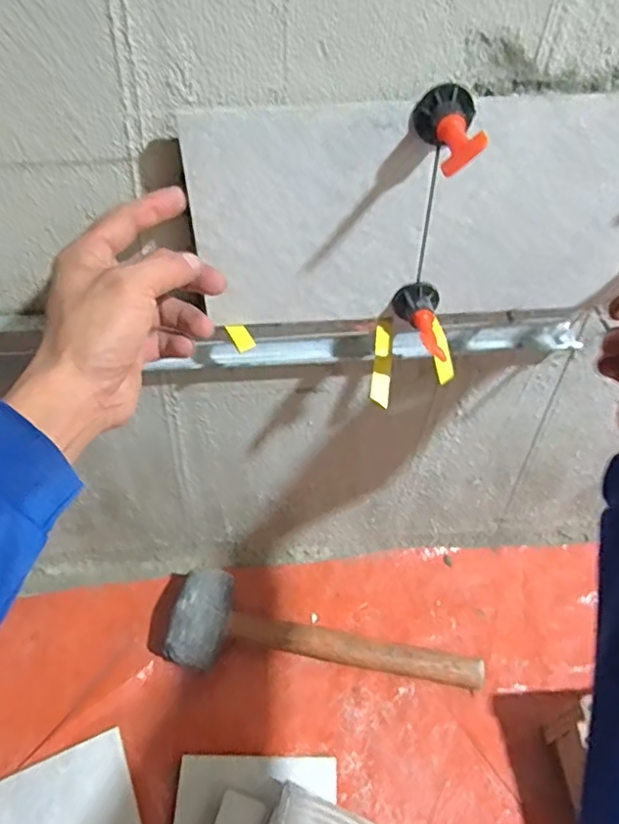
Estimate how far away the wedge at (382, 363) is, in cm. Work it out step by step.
Endpoints: (386, 317), (378, 405)
True size ≈ 6.4 cm
Apparent size = √((386 − 378)² + (405 − 317)²) = 88 px
Focal length ≈ 600 px
Distance = focal length × true size ÷ apparent size = 600 × 6.4 ÷ 88 = 43.6 cm
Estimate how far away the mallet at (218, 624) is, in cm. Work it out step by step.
Endpoints: (163, 638), (484, 663)
True size ≈ 33.8 cm
Apparent size = √((484 − 163)² + (663 − 638)²) = 322 px
Distance = focal length × true size ÷ apparent size = 600 × 33.8 ÷ 322 = 63.0 cm
